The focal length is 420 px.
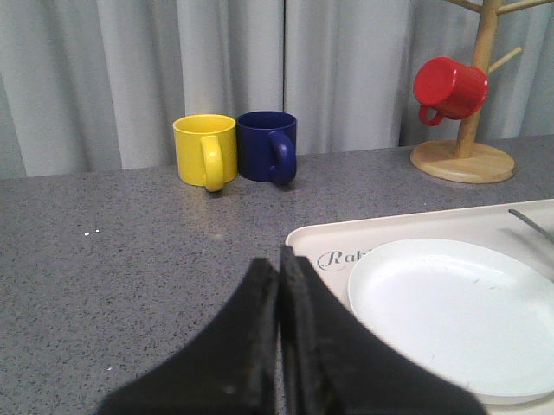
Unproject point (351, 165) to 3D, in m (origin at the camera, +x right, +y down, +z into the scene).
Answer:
(0.116, -0.036, 0.666)

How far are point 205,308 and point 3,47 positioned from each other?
0.44 metres

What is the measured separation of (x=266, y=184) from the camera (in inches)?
23.90

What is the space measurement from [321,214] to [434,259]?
5.81 inches

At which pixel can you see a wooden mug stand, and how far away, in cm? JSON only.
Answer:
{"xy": [467, 130], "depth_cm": 63.0}

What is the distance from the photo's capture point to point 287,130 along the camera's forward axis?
0.59m

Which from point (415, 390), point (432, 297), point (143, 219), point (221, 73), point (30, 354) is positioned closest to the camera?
point (415, 390)

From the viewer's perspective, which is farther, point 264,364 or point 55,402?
point 55,402

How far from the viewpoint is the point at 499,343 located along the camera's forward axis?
1.111 feet

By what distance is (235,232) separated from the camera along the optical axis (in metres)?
0.49

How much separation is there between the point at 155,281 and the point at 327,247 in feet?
0.60

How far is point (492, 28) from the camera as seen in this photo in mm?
559

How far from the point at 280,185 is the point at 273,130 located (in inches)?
3.14

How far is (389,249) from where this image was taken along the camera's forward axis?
0.43 m

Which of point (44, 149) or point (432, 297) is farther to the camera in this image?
point (44, 149)

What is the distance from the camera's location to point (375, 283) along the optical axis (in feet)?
1.33

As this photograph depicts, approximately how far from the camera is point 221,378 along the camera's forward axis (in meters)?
0.06

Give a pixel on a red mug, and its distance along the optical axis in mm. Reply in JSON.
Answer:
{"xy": [448, 87], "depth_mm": 535}

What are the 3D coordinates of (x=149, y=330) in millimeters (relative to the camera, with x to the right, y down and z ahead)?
(-108, 119, 358)
